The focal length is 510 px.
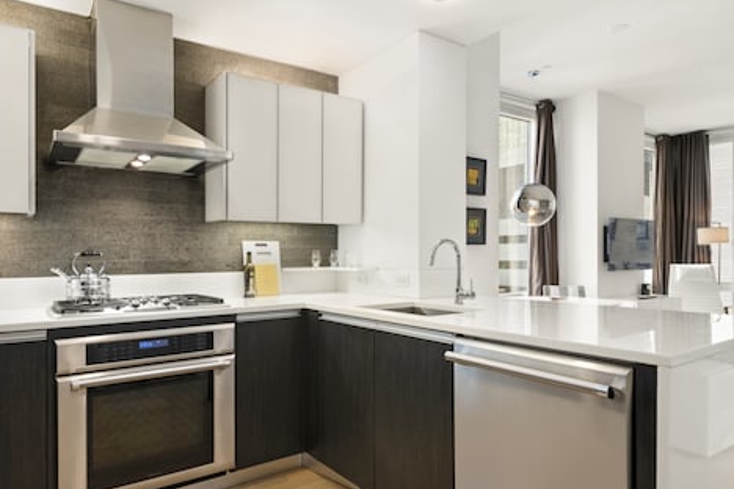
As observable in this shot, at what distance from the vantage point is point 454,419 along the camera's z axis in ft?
6.22

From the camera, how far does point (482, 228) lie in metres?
3.61

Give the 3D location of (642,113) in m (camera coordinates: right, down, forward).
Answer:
(3.04, -1.45, 5.85)

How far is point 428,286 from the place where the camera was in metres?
3.08

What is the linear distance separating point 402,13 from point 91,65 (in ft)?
5.72

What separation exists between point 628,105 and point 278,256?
4366 mm

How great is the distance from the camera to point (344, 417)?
8.18 feet

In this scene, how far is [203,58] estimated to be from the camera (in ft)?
10.5

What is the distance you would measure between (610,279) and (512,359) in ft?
14.5

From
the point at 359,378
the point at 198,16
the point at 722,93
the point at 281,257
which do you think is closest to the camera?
the point at 359,378

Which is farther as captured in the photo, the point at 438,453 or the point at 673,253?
the point at 673,253

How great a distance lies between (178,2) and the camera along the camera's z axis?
8.81ft

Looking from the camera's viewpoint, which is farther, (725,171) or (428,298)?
(725,171)

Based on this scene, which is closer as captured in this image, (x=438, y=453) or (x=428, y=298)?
(x=438, y=453)

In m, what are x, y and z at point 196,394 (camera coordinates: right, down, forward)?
(-0.83, 0.73, 2.40)

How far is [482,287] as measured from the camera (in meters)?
3.62

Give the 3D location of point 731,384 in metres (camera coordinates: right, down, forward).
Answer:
(1.02, 0.40, 1.48)

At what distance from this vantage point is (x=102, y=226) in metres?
2.79

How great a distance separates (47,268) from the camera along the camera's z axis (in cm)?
260

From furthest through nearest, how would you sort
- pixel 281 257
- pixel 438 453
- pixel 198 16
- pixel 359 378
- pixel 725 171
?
pixel 725 171
pixel 281 257
pixel 198 16
pixel 359 378
pixel 438 453

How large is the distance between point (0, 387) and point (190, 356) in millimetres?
756

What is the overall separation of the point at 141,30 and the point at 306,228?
1.59 metres

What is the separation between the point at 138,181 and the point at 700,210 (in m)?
7.12
